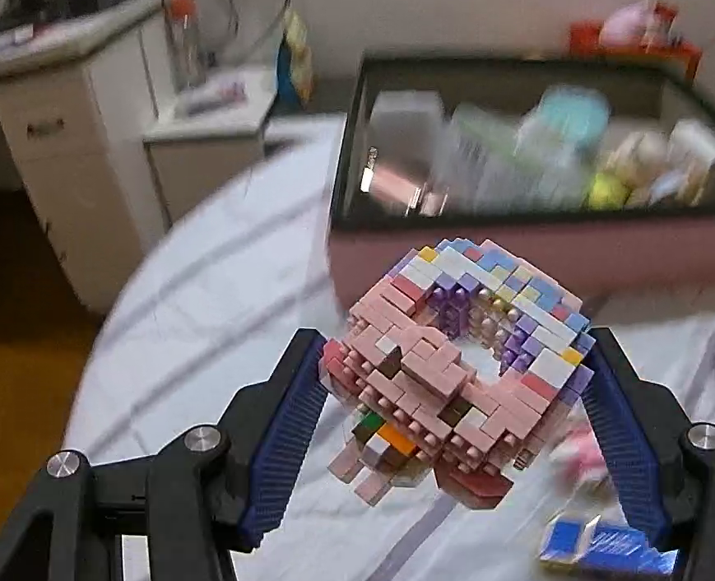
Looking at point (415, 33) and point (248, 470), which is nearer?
point (248, 470)

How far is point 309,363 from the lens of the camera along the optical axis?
10.5 centimetres

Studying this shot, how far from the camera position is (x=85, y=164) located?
95.8 cm

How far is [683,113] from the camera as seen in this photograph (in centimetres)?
33.8

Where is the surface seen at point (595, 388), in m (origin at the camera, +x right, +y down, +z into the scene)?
(0.048, 0.022, 0.095)

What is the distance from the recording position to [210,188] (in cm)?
115.6

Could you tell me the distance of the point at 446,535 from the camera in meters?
0.170

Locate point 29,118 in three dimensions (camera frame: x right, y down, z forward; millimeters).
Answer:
(-723, -321, 877)

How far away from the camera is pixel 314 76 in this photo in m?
1.327

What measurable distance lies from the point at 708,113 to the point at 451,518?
0.344 metres

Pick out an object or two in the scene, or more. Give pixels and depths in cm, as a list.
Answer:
- blue foil packet [605,546]: 14.2 cm
- pink storage box [568,249]: 22.9 cm

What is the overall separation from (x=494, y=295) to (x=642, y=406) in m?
0.037

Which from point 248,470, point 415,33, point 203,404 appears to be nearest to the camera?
point 248,470

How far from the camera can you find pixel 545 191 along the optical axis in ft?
0.760

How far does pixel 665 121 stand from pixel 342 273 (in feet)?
1.087

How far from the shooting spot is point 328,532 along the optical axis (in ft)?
0.572

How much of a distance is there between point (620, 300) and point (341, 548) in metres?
0.185

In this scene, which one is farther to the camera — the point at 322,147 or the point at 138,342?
the point at 322,147
